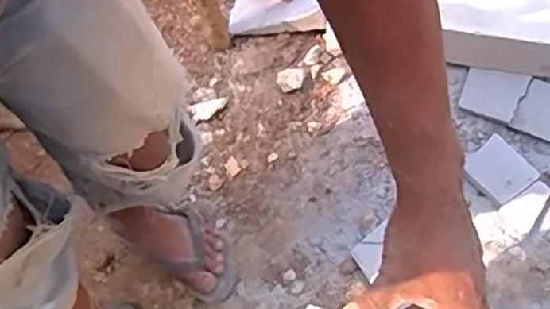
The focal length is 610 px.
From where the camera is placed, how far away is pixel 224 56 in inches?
50.75

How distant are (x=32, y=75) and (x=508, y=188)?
850 millimetres

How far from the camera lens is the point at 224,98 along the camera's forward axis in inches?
49.22

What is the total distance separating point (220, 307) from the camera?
43.34 inches

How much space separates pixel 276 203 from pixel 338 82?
10.92 inches

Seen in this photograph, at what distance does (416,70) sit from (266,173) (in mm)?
813

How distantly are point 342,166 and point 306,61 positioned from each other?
23.9 cm

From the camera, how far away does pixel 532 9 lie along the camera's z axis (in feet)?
3.41

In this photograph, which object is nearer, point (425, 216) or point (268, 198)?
point (425, 216)

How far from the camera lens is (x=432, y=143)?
386 millimetres

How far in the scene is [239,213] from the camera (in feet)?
3.80

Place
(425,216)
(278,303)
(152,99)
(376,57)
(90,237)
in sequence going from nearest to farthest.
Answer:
(376,57) → (425,216) → (152,99) → (278,303) → (90,237)

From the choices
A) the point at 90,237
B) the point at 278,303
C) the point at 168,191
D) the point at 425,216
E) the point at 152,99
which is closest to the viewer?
the point at 425,216

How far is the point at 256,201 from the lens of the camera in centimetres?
115.9

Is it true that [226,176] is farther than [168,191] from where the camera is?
Yes

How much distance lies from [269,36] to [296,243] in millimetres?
442

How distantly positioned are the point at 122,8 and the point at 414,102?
303 mm

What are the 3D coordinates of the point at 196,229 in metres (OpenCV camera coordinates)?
(-0.136, 0.134, 1.129)

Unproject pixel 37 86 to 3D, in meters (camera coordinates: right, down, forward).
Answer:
(-0.212, -0.062, 0.582)

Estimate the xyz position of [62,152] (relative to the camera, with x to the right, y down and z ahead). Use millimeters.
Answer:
(-232, -4, 712)

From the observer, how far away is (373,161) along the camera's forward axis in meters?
1.16

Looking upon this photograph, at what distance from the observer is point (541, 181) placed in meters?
1.10

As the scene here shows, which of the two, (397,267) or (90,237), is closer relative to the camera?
(397,267)
